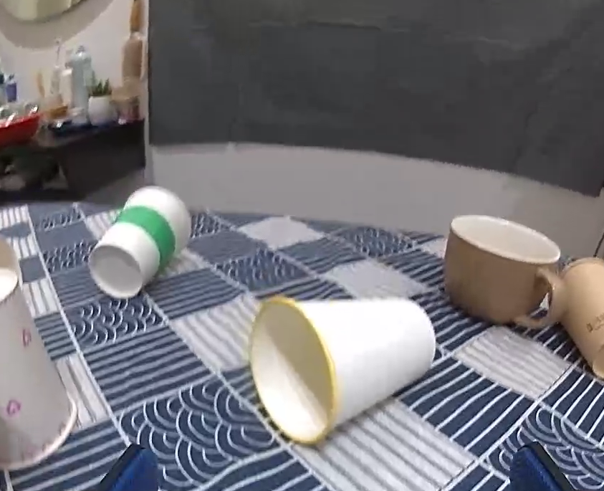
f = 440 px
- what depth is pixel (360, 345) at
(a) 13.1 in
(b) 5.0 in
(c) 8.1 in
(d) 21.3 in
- c
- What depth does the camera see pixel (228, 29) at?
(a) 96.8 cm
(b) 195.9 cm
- a
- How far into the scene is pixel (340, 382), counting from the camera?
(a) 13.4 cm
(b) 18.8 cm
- b
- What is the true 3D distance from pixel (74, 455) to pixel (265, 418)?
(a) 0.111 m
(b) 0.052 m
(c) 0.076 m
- a
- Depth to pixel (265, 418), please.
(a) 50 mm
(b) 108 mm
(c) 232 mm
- c
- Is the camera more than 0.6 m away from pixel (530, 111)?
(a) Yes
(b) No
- a
